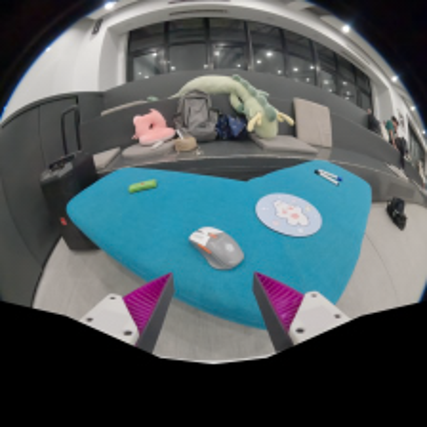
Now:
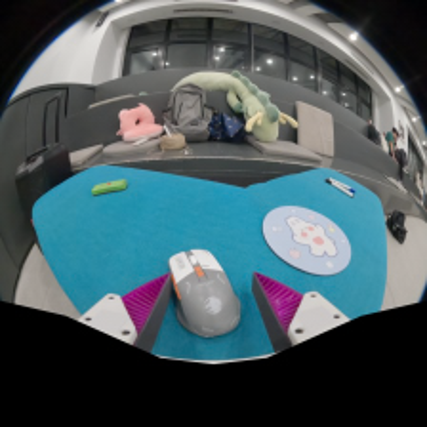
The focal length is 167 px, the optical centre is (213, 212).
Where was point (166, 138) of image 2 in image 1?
[180, 141]
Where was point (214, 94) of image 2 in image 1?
[218, 97]
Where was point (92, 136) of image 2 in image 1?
[108, 140]
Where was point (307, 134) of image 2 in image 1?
[306, 128]
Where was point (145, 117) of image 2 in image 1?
[158, 121]
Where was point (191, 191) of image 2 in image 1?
[206, 186]
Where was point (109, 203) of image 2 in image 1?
[146, 197]
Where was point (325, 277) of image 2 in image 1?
[295, 237]
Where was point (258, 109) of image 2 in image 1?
[258, 110]
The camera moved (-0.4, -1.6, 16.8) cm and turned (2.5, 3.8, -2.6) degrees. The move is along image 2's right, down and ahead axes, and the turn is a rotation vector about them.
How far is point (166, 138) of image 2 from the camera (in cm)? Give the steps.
In image 1: (180, 141)
Lens distortion: too large to triangulate
Depth ≈ 84.3 cm
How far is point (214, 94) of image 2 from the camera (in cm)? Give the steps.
In image 1: (218, 97)
Lens distortion: too large to triangulate
Depth ≈ 101.7 cm
